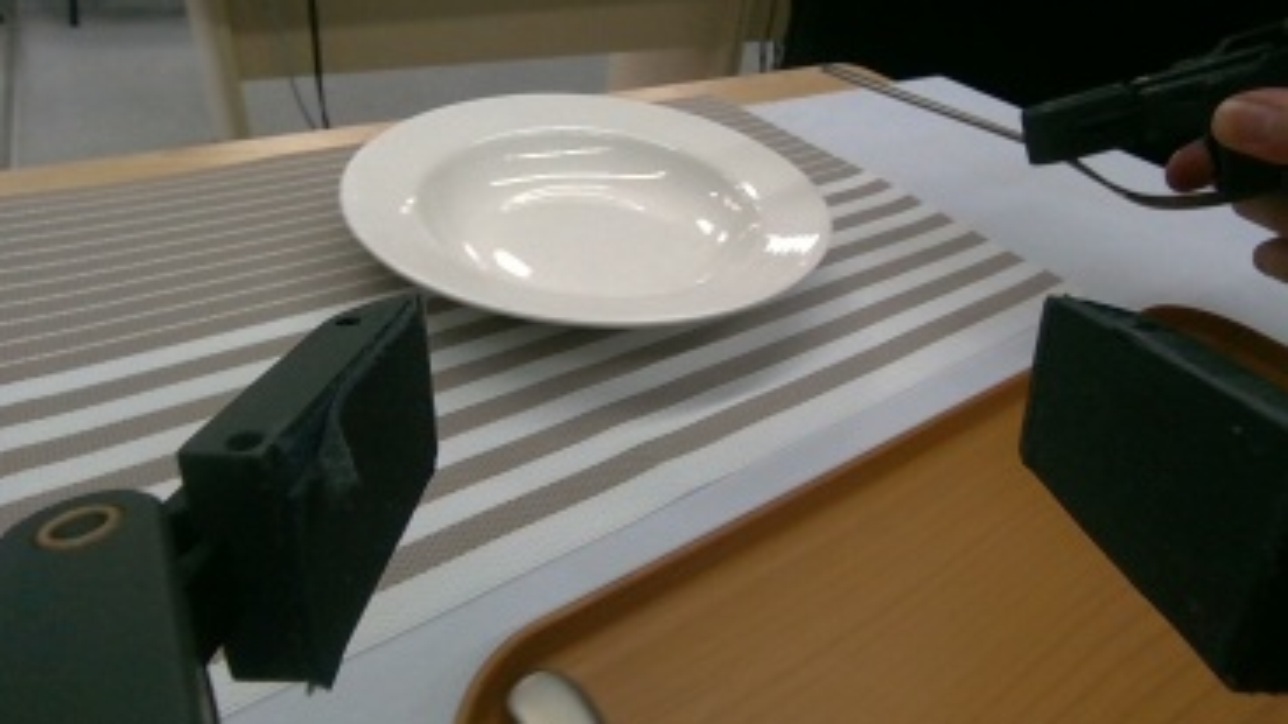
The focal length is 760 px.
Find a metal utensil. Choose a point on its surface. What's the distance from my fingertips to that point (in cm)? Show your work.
Where the fingertips would meet: at (720, 368), depth ≈ 11.2 cm
Metal utensil: at (554, 708), depth ≈ 17.5 cm
Ahead = object depth - fingertip depth = 17.5 - 11.2 = 6.3 cm
Right of the fingertips ≈ -3.2 cm
Down from the fingertips ≈ 8.3 cm
Total distance = √(ahead² + right² + down²) = √(6.3² + (-3.2)² + 8.3²) = 10.9 cm
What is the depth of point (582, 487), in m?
0.24
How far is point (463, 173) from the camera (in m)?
0.37
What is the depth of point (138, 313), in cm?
28.8
